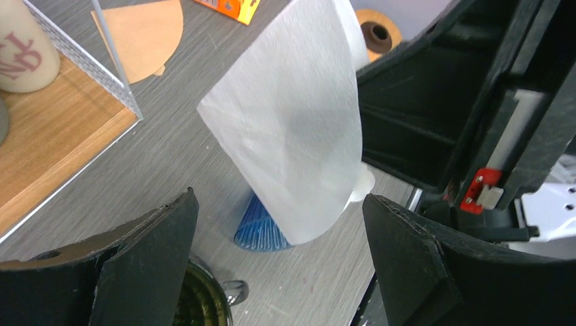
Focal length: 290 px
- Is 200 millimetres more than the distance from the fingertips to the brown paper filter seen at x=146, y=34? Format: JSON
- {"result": false}
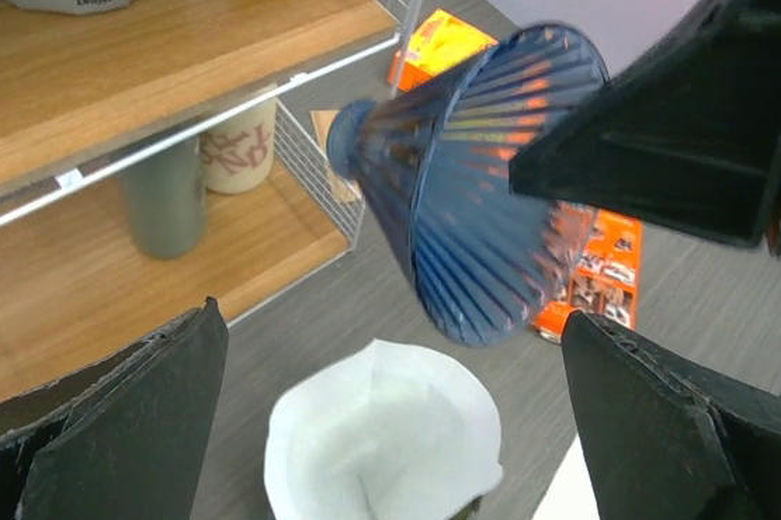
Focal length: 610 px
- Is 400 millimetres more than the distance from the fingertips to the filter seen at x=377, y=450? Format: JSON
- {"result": true}
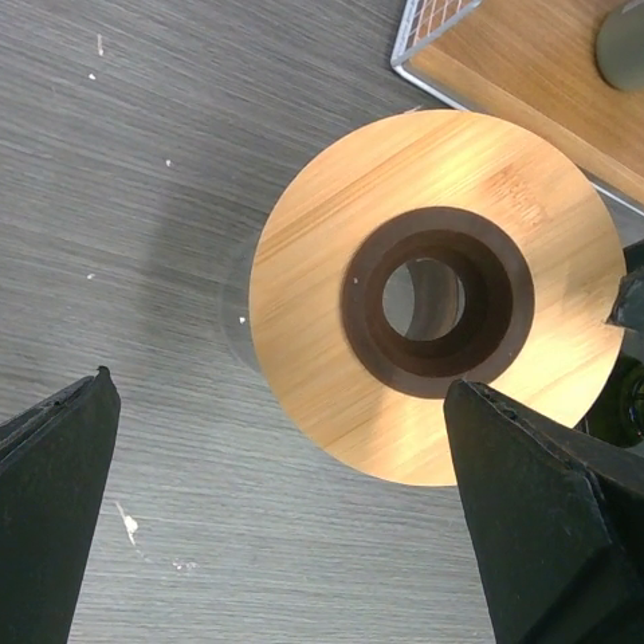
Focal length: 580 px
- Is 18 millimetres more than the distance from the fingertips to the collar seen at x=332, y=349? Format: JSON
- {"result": false}
